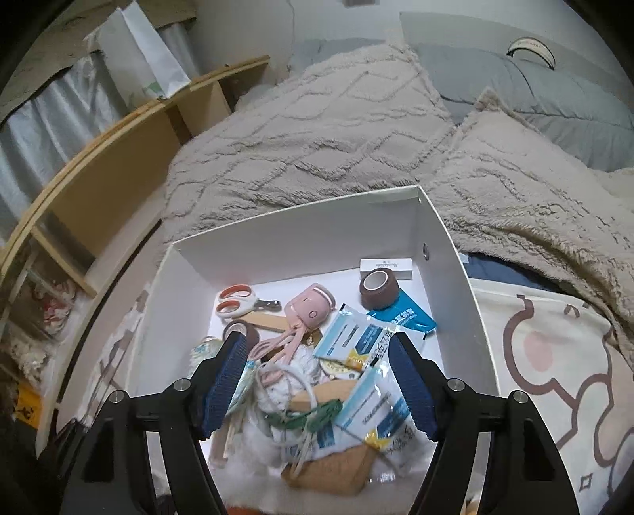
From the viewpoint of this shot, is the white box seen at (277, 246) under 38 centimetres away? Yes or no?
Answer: Yes
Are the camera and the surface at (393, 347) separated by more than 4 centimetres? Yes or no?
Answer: Yes
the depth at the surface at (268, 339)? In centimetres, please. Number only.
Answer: 27.1
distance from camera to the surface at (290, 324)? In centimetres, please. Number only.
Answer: 25.9
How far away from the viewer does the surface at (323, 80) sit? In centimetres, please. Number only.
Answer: 38.7
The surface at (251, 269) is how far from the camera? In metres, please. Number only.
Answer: 0.319
